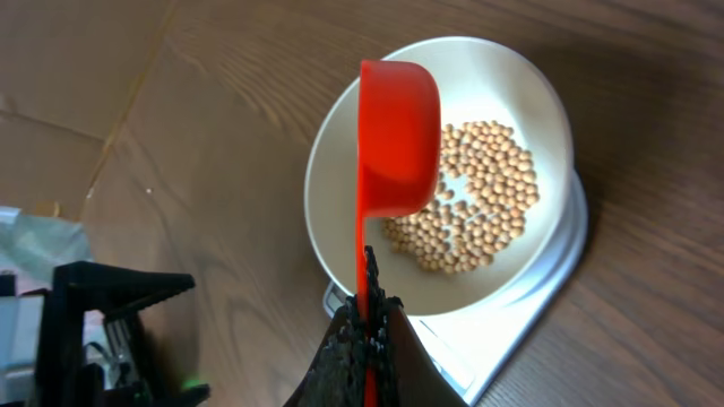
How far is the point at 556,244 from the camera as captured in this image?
0.725 feet

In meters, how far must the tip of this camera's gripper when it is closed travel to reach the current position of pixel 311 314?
0.293

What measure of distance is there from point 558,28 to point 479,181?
144mm

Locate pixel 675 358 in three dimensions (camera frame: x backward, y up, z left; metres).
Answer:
(-0.207, -0.090, -0.181)

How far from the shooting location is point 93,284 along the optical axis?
0.252m

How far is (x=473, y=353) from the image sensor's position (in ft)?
0.825

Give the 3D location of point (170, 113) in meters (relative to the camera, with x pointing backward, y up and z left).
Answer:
(-0.664, 0.160, 0.342)

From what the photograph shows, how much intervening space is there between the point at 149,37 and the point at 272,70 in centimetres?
43.5

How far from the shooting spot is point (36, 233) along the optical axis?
0.821 m

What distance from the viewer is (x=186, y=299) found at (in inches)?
20.18

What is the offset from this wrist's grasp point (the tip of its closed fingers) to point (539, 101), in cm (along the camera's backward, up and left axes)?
(-9.7, 8.8, -9.5)

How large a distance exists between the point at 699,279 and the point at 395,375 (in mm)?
239

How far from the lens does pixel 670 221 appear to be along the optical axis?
0.723ft

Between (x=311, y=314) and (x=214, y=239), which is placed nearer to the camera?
(x=311, y=314)

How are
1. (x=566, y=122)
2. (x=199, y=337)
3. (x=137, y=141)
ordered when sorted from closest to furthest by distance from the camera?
1. (x=566, y=122)
2. (x=199, y=337)
3. (x=137, y=141)

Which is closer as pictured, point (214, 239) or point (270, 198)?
point (270, 198)

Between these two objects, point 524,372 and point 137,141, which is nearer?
point 524,372

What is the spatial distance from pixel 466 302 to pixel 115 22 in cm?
83.9

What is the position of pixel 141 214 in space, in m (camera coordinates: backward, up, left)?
(-0.650, -0.023, 0.385)

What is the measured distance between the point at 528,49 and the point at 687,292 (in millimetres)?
201

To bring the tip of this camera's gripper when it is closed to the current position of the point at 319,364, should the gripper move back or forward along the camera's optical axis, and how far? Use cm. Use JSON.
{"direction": "back", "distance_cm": 2.5}

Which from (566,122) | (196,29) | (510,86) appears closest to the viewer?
(566,122)

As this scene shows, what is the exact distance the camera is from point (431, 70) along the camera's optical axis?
0.788ft

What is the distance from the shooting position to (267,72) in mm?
505

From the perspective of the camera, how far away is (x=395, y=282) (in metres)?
0.253

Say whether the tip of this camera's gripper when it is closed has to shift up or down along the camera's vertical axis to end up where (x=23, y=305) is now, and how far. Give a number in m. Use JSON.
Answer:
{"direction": "down", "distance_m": 0.019}

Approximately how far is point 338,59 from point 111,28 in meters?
0.563
